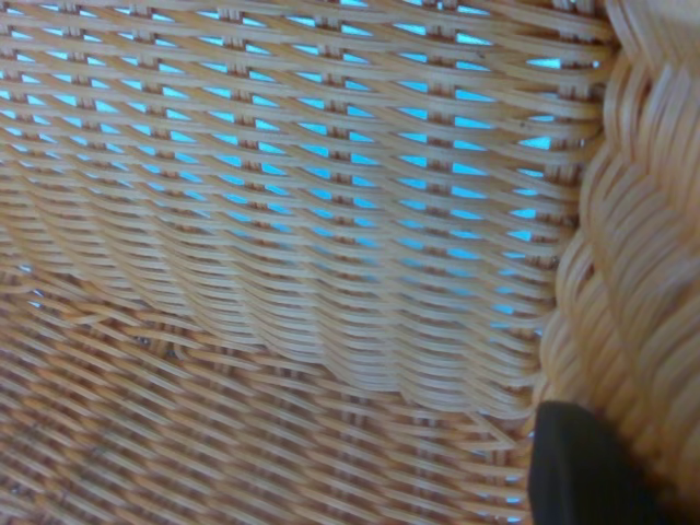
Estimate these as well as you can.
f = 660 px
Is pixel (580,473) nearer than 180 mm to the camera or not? yes
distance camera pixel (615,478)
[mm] 94
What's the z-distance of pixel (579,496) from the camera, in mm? 90
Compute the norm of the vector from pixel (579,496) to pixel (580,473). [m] 0.006
